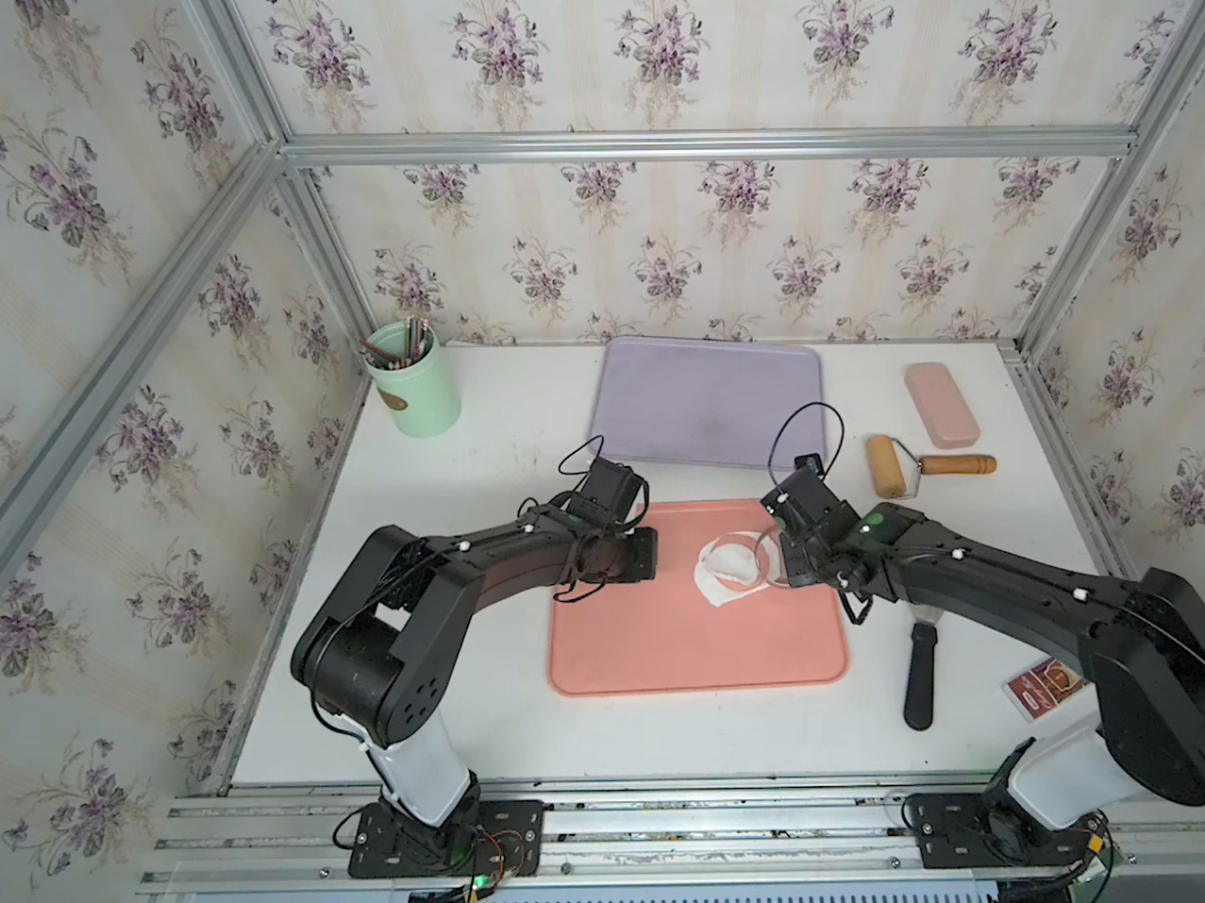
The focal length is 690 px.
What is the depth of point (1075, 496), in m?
1.061
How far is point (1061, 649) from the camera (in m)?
0.491
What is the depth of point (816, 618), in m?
0.904
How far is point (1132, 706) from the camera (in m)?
0.441
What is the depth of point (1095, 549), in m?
1.002
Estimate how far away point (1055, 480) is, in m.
1.058
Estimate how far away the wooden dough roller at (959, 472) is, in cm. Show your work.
Physical size ≈ 11.3 cm
Endpoints: (922, 472), (996, 471)
Size in the image = √((996 - 922)² + (472 - 471)²) = 74 px
Depth = focal length · physical size / size in the image = 690 · 11.3 / 74 = 105.4 cm
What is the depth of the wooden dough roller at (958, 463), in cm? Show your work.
Physical size ≈ 11.3 cm
Endpoints: (920, 463), (996, 463)
Size in the image = 996 - 920 = 76 px
Depth = focal length · physical size / size in the image = 690 · 11.3 / 76 = 102.6 cm
